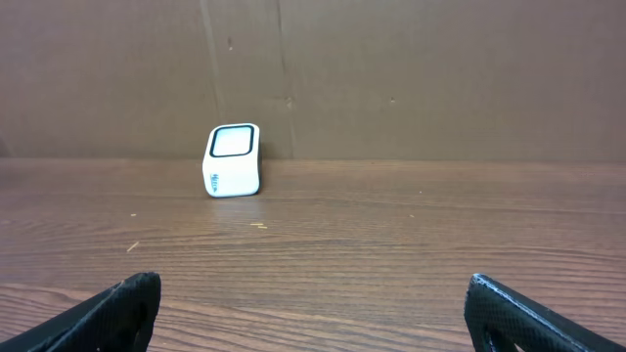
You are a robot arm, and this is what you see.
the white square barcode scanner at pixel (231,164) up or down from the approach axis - Down.
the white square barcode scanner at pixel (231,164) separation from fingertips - 441 mm.
